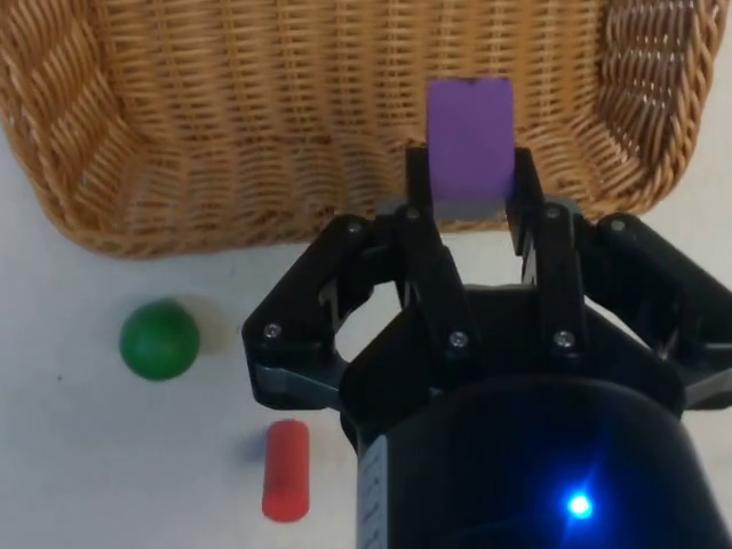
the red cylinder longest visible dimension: 6.5 cm
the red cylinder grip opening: 2.7 cm
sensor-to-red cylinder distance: 42.0 cm
